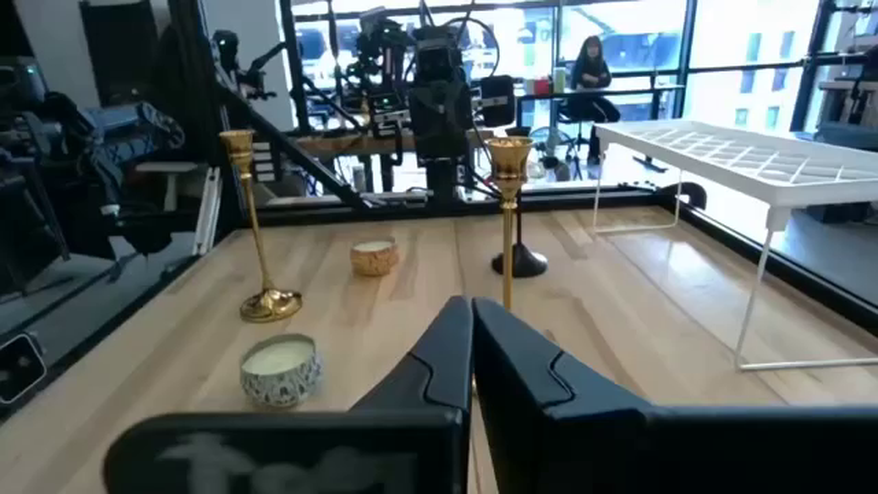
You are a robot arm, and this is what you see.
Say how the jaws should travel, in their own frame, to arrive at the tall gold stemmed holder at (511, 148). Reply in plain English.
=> The end effector reaches the tall gold stemmed holder at (511, 148) with its fingertips after moving 3.4 cm to the right, 1.4 cm up and 18.0 cm forward.
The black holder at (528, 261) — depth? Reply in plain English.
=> Looking through the camera, the black holder at (528, 261) is about 53.5 cm away.
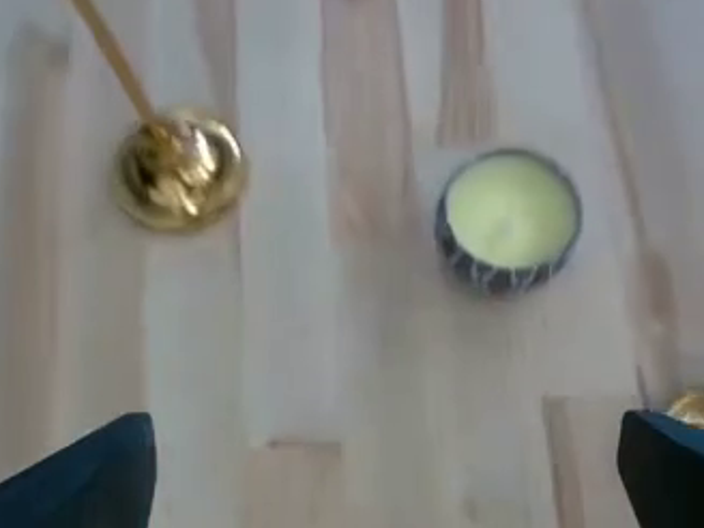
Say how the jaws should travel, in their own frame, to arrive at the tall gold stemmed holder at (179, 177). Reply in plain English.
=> The end effector reaches the tall gold stemmed holder at (179, 177) with its fingertips after moving 8.9 cm to the left, 0.6 cm up and 24.8 cm forward.
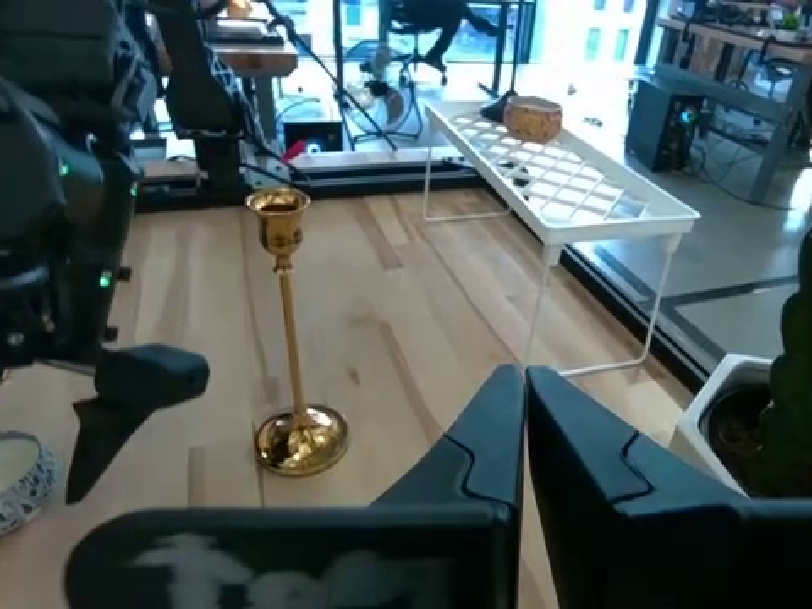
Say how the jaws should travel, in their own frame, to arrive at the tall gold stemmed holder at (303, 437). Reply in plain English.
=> The end effector reaches the tall gold stemmed holder at (303, 437) with its fingertips after moving 13.8 cm to the left, 17.1 cm down and 23.3 cm forward.
